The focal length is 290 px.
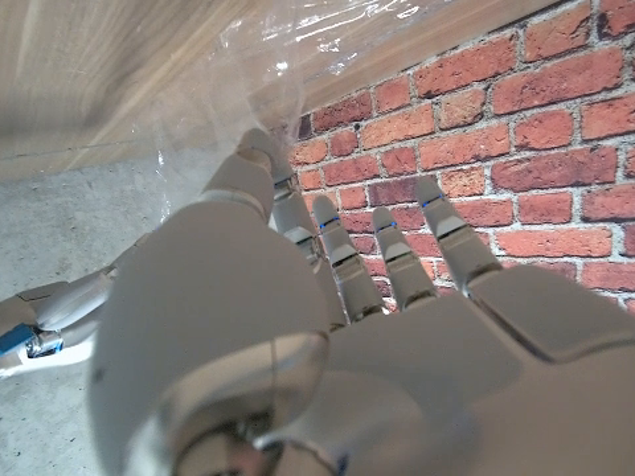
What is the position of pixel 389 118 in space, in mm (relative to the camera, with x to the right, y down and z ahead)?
(170, -257, 689)

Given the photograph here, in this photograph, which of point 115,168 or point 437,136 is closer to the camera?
point 437,136

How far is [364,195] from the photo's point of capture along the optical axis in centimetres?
79.9

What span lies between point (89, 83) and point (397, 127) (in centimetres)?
57.2

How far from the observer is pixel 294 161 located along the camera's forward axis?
36.07 inches

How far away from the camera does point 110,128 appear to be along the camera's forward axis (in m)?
0.456

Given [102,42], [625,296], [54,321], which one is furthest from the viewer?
[625,296]

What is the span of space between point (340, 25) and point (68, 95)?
283mm

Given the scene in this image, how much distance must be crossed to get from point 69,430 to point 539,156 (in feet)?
3.621

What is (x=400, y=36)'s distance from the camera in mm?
410

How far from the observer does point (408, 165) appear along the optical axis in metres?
0.698

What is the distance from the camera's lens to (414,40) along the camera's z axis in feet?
1.477

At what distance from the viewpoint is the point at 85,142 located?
0.491m

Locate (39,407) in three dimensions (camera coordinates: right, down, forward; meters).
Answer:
(-0.577, 0.326, 0.629)

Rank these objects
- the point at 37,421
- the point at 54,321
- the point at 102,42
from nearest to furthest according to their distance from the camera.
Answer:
the point at 102,42, the point at 54,321, the point at 37,421

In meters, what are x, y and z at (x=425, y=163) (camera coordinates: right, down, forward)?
(0.249, -0.157, 0.670)

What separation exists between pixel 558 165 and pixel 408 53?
0.332 m

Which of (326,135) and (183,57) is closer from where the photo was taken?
(183,57)

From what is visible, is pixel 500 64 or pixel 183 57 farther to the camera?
pixel 500 64

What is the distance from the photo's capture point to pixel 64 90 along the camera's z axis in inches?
11.51

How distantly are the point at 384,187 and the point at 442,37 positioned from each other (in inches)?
13.06

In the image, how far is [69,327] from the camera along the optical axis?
0.275 m

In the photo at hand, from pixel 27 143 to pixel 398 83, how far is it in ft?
2.133
